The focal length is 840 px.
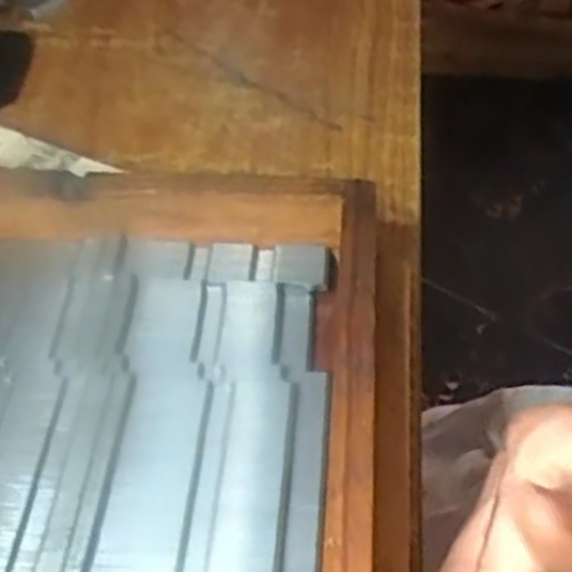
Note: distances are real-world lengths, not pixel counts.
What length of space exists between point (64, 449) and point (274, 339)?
0.074 m

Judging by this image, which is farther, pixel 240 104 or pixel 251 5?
pixel 251 5

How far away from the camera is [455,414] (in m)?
0.615

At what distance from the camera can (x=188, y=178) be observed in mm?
298

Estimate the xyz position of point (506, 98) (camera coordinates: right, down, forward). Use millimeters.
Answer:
(478, -404, 1832)

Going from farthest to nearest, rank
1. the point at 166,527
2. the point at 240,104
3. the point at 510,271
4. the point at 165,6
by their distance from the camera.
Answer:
the point at 510,271 > the point at 165,6 > the point at 240,104 > the point at 166,527

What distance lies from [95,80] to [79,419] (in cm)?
25.0

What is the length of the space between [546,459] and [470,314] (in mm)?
1122

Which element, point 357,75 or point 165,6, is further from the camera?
point 165,6

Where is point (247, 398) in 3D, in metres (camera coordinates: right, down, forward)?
(-0.012, 0.035, 0.260)

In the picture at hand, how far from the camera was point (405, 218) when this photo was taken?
0.381m

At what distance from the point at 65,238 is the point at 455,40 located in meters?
1.488

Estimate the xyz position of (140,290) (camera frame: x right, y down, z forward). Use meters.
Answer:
(-0.050, 0.002, 0.293)

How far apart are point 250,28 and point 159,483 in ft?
1.059

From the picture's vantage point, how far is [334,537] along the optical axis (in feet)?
0.665

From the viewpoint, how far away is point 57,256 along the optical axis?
1.013 ft

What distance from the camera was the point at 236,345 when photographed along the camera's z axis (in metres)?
0.275

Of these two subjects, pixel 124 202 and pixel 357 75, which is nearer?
pixel 124 202

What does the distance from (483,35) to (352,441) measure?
63.28 inches

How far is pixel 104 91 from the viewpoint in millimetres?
452

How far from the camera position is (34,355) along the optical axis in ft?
0.912

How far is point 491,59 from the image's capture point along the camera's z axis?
173.1 cm

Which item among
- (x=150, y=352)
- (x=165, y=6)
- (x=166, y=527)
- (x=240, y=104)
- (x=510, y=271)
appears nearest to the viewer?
(x=166, y=527)
